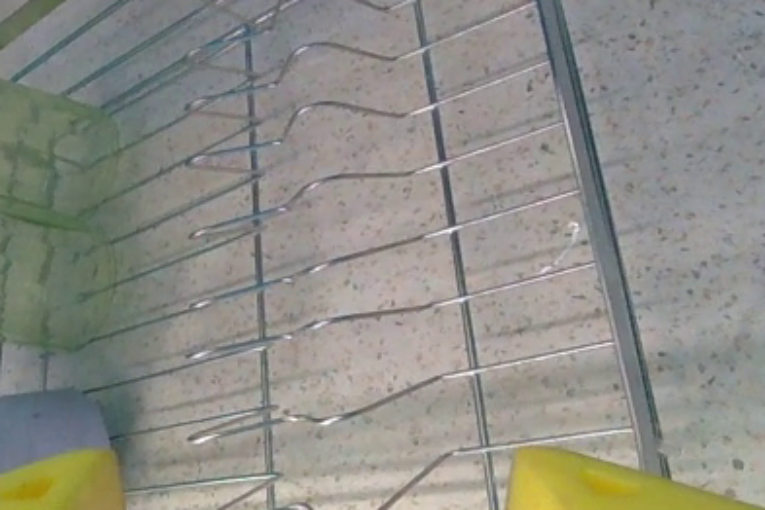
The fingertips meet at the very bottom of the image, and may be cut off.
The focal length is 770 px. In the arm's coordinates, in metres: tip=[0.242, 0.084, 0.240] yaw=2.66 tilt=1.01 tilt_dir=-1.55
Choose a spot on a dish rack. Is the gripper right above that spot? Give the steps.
Dish rack: at (370, 292)
Going straight down, the gripper lands at: (724, 494)
Gap right in the picture ≈ -0.140 m
Gap up in the picture ≈ 0.095 m
Picture right, in the arm's axes = (cos(yaw), sin(yaw)) = (cos(2.66), sin(2.66)) = (-0.886, 0.463)
Picture up, in the arm's axes = (-sin(yaw), cos(yaw)) = (-0.463, -0.886)
Move = gap right × picture right + gap up × picture up = -0.140 × (-0.886, 0.463) + 0.095 × (-0.463, -0.886) = (0.080, -0.149) m
Target = tip + move = (0.242, 0.084) + (0.080, -0.149) = (0.322, -0.065) m
Length of the move = √(0.080² + (-0.149)²) = 0.169 m
Lined up (within 0.02 m)? 0.169 ≥ 0.02, so no
